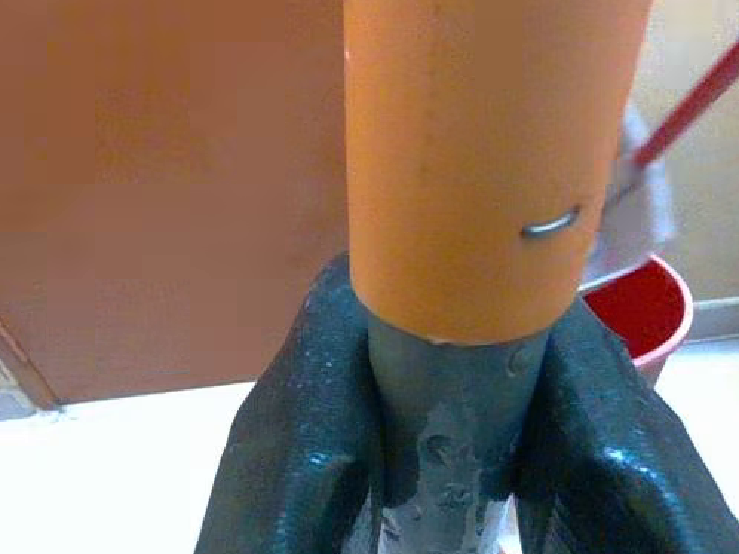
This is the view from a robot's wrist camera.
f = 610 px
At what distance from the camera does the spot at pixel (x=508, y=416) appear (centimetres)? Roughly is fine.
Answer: The camera is separated from the spot at pixel (x=508, y=416) by 7 cm.
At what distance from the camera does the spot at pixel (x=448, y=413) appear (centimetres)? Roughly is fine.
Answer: The camera is separated from the spot at pixel (x=448, y=413) by 7 cm.
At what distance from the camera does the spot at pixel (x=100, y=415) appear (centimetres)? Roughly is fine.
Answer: The camera is separated from the spot at pixel (x=100, y=415) by 109 cm.
